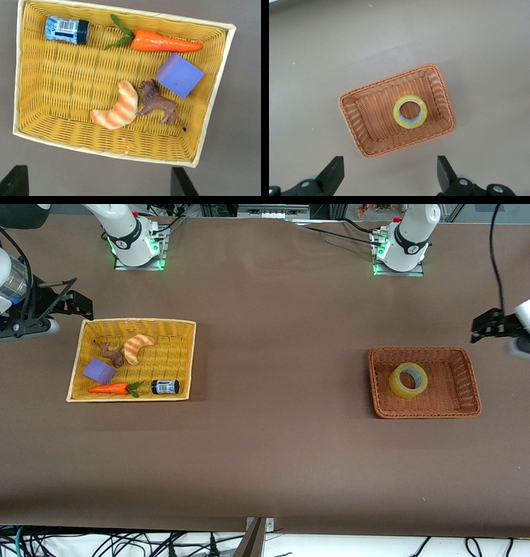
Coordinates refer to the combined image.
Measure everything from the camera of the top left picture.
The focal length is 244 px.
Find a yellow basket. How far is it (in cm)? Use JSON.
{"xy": [36, 109], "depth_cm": 54.1}
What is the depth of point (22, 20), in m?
0.441
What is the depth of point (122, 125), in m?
0.511
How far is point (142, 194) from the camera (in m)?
0.597
